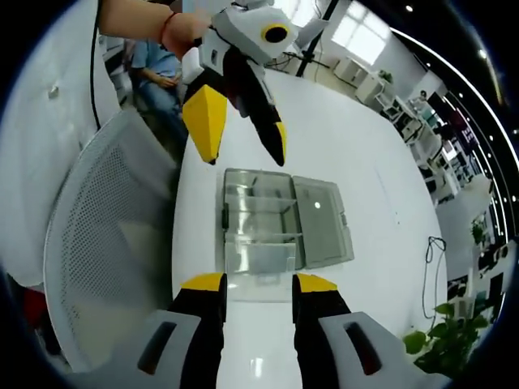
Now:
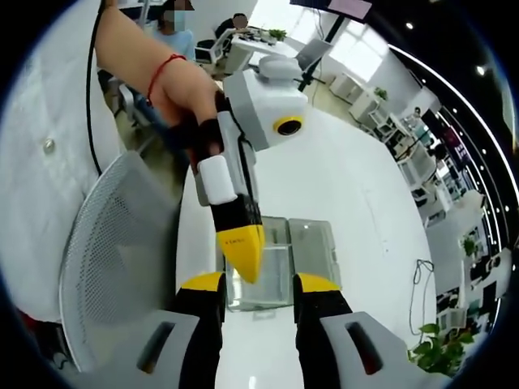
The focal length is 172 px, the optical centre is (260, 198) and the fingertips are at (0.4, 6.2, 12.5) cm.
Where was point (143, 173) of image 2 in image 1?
[140, 129]
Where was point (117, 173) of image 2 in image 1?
[115, 126]
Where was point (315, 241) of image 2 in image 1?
[322, 202]
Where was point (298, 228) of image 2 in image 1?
[304, 187]
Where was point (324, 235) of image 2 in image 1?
[332, 197]
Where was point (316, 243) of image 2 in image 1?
[324, 204]
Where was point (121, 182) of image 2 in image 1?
[118, 135]
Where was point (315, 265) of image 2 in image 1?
[323, 226]
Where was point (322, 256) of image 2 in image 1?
[330, 217]
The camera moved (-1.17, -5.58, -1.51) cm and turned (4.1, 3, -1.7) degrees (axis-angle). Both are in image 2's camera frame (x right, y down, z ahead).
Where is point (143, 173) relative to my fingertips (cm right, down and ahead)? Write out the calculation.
Match in image 1: (140, 129)
Lens distortion: too large to triangulate
Depth ≈ 19.9 cm
Right of the camera ≈ -16.4 cm
Down from the camera ≈ -3.4 cm
From the fingertips = (right, down, depth) − fingertips = (-16.4, -3.4, 19.9) − (0.4, 6.2, 12.5) = (-16.8, -9.6, 7.4) cm
Between the fingers? no
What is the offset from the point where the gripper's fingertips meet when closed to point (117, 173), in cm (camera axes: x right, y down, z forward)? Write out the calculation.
Match in image 1: (115, 126)
Lens distortion: too large to triangulate
Depth ≈ 15.4 cm
Right of the camera ≈ -17.2 cm
Down from the camera ≈ -3.0 cm
From the fingertips = (right, down, depth) − fingertips = (-17.2, -3.0, 15.4) − (0.4, 6.2, 12.5) = (-17.6, -9.2, 2.9) cm
Between the fingers? no
